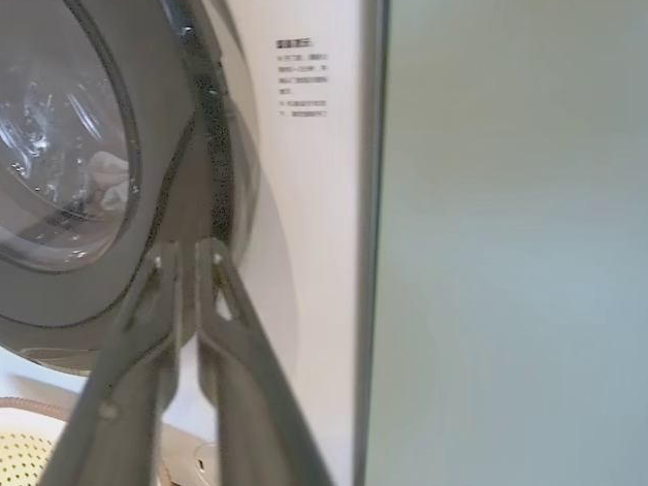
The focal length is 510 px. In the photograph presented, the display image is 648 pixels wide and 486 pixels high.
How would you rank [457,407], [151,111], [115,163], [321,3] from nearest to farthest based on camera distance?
1. [321,3]
2. [151,111]
3. [115,163]
4. [457,407]

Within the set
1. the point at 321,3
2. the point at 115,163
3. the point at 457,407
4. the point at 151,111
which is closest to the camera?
the point at 321,3

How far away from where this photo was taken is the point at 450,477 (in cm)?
44.9

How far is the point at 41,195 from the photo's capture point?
0.413m

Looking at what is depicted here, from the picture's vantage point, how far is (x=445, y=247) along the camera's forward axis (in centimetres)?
33.1

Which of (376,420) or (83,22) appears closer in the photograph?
(83,22)

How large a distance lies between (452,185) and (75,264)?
31.4 cm

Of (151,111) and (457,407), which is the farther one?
(457,407)

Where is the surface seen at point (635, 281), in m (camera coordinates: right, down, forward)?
(0.163, 0.019, 0.321)

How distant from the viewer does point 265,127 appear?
307 mm

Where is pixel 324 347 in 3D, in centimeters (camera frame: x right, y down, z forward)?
(-0.2, 7.8, 40.1)

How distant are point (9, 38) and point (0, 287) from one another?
0.248 metres

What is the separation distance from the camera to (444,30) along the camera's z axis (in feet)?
0.855

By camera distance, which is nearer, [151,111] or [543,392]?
[151,111]

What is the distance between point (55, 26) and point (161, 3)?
112 millimetres

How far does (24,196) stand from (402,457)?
0.398 metres

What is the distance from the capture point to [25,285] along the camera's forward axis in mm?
437

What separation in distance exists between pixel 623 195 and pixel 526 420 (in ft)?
0.580

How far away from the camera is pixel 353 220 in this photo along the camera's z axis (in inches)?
13.09

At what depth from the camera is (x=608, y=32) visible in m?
0.251

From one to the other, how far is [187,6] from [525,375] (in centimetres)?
31.2

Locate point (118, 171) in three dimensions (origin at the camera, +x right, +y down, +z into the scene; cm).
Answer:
(-15.5, -5.3, 36.1)

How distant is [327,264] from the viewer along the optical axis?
35.7 centimetres
